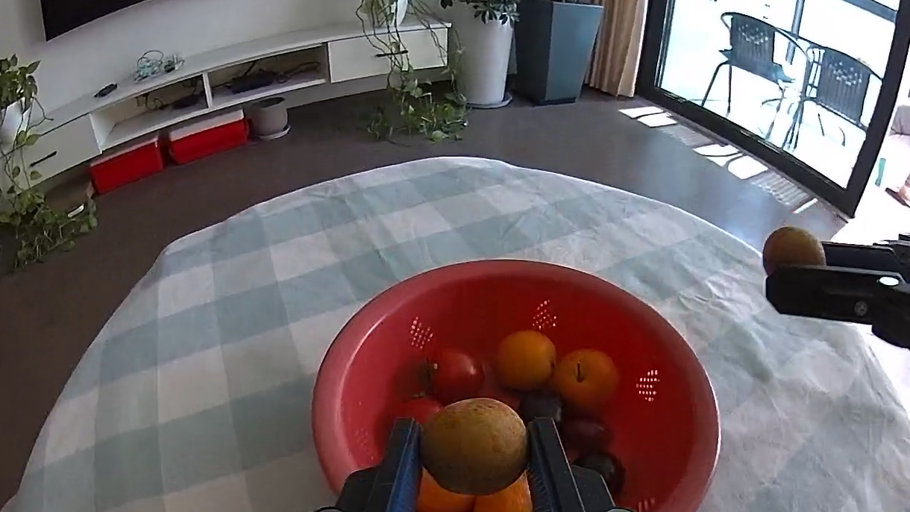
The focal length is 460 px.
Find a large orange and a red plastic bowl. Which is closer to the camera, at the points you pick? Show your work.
Large orange: pixel (526, 357), depth ≈ 26.9 cm
Red plastic bowl: pixel (663, 415), depth ≈ 23.3 cm
Depths: 23.3 < 26.9
Closer: red plastic bowl
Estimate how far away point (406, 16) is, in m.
1.712
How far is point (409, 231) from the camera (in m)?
0.415
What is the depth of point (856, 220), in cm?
156.5
